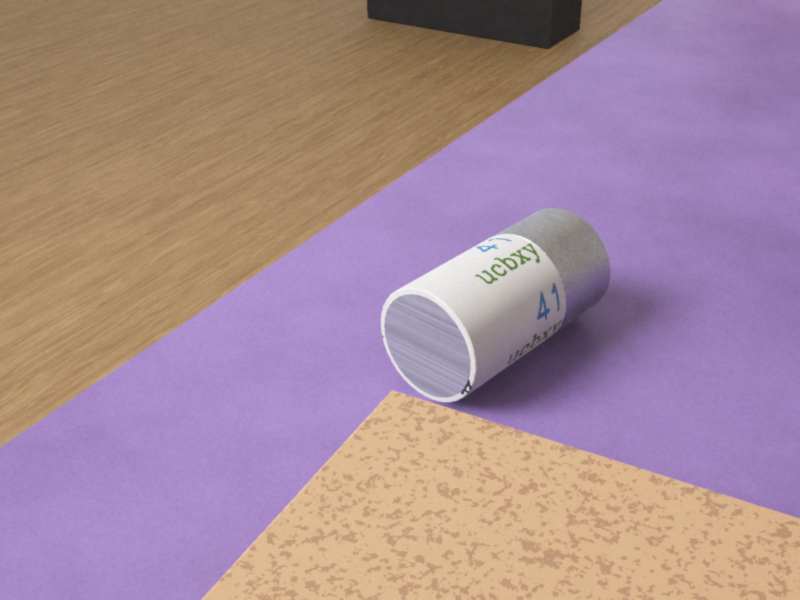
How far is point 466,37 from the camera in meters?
2.78

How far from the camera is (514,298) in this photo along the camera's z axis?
209mm

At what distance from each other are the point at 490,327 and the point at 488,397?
0.064ft

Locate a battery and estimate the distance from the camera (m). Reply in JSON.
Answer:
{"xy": [494, 303], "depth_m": 0.206}

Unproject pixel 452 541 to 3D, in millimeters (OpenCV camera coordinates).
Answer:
(8, 35, 147)

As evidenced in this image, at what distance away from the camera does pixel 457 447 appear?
16.5cm

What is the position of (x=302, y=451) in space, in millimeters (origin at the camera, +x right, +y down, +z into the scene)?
(-19, 30, 201)

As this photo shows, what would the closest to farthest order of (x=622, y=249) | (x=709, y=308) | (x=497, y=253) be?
(x=497, y=253)
(x=709, y=308)
(x=622, y=249)

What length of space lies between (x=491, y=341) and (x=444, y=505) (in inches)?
2.21

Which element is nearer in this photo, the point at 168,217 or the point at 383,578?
the point at 383,578

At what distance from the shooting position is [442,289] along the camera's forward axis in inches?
8.01

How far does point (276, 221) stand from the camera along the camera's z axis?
5.995 ft

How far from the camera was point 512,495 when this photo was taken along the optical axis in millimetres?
155

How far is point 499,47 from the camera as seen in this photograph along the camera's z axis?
270.3cm

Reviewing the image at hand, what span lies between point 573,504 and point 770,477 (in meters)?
0.06

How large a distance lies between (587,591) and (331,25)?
2876 mm

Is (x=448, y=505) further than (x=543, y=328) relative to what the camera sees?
No

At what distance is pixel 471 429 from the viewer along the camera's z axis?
6.66 inches
